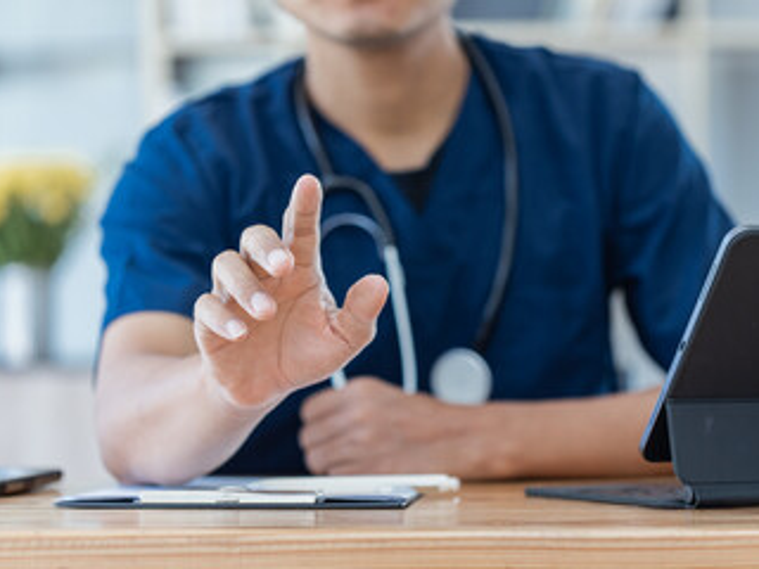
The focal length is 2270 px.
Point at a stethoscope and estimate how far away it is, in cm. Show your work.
Position in the image: (458, 361)
Opposite edges: (302, 67), (458, 399)
Span in pixels = sqrt((458 - 302)**2 + (399 - 67)**2) = 367 px
Actual span ~ 31.1 cm
Depth = focal length * actual span / span in pixels = 2270 * 31.1 / 367 = 192.4 cm
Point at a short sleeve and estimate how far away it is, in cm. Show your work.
Position in the image: (662, 226)
Opposite edges: (641, 81), (667, 363)
Span in pixels = sqrt((667 - 641)**2 + (363 - 81)**2) = 283 px
Actual span ~ 25.6 cm
Depth = focal length * actual span / span in pixels = 2270 * 25.6 / 283 = 205.3 cm
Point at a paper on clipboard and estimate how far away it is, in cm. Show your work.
Position in the image: (233, 496)
Opposite edges: (58, 501), (418, 496)
Span in pixels = sqrt((418 - 58)**2 + (501 - 496)**2) = 360 px
Actual span ~ 22.8 cm
Depth = focal length * actual span / span in pixels = 2270 * 22.8 / 360 = 143.8 cm
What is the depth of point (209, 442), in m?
1.59
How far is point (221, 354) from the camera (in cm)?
148.4
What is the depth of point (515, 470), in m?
1.78
